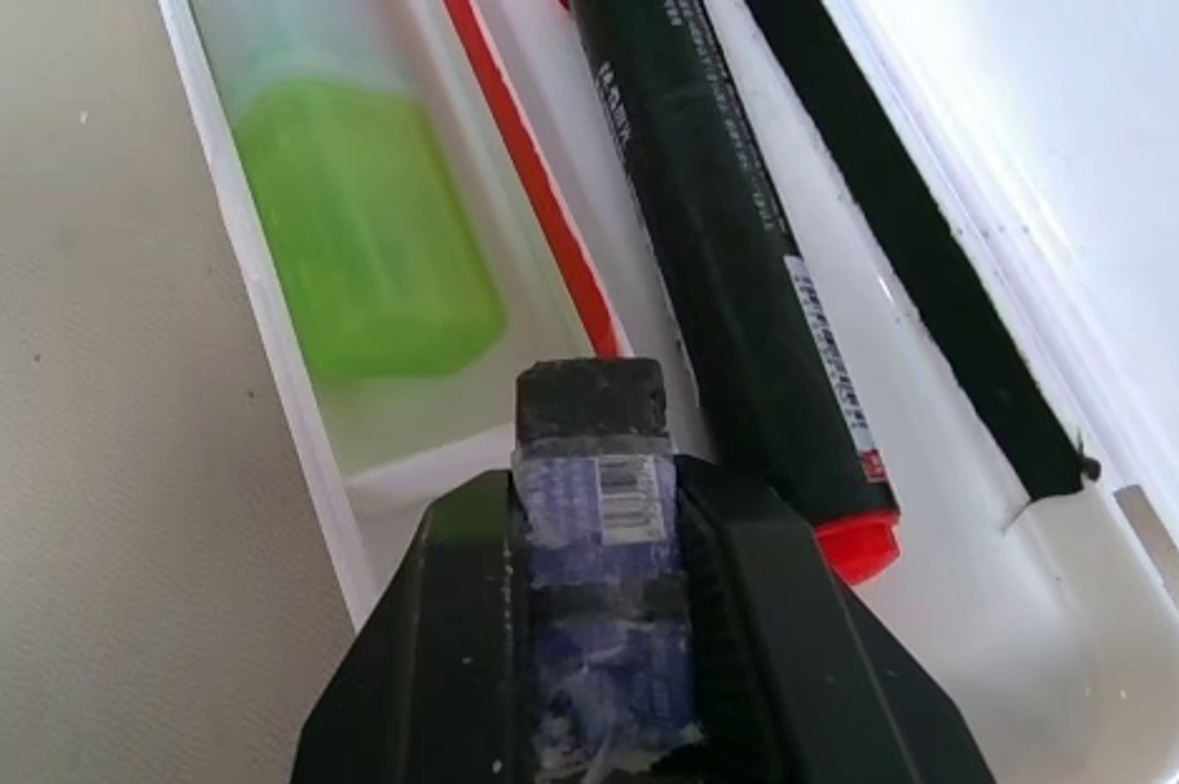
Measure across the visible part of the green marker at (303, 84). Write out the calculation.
True size ≈ 2.3 cm
Opposite edges: (227, 111), (398, 51)
Size in the image = √((398 - 227)² + (111 - 51)²) = 181 px
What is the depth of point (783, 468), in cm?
10.1
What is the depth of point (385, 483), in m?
0.117
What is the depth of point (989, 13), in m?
0.122
